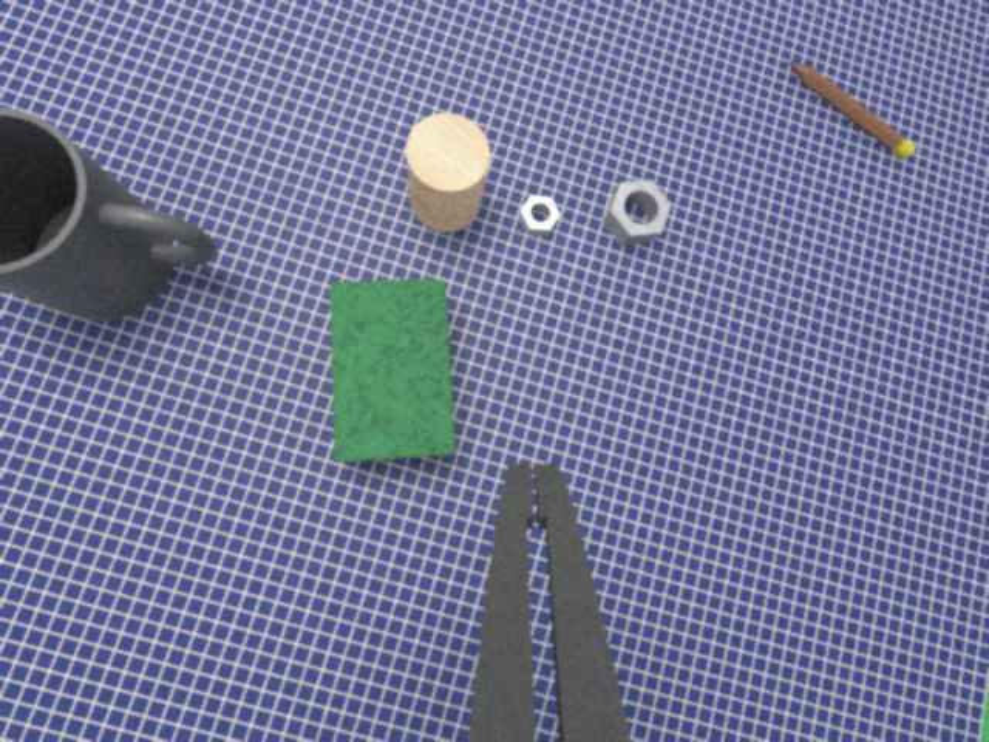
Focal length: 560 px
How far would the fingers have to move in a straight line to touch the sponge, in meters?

0.147

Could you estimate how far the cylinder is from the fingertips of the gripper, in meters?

0.181

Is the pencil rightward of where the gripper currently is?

Yes

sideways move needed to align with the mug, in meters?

left 0.182

